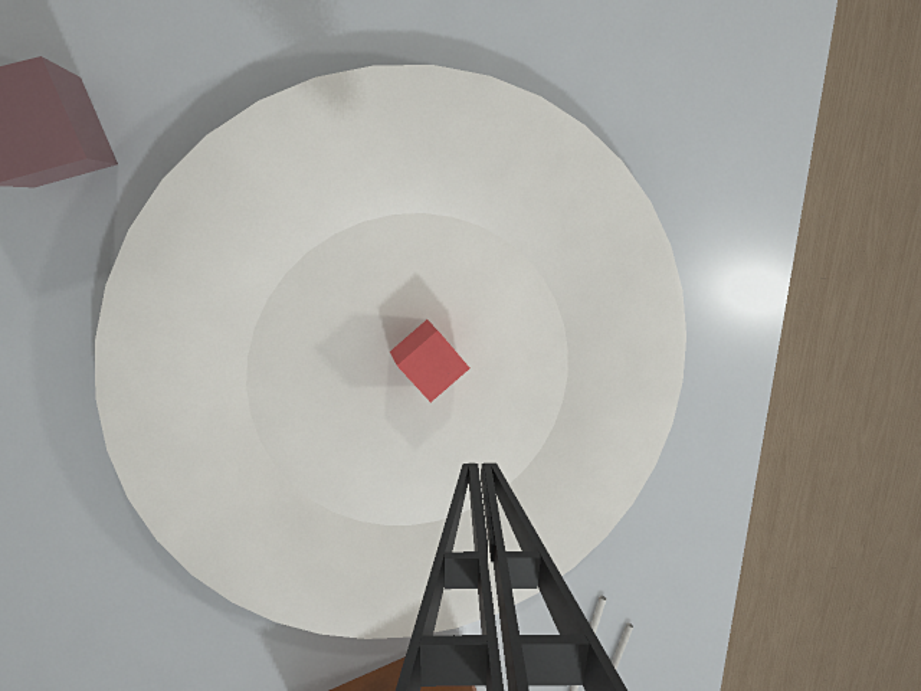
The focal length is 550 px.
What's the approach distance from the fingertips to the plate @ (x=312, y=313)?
100mm
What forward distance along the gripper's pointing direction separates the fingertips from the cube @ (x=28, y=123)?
72mm
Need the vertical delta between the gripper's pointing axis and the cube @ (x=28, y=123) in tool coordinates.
up 72mm
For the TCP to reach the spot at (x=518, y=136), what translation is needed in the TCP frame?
right 22mm / up 65mm / forward 121mm
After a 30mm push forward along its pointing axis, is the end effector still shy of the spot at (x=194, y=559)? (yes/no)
yes
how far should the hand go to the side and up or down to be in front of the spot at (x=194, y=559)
left 108mm / down 94mm
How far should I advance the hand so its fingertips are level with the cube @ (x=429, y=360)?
86mm
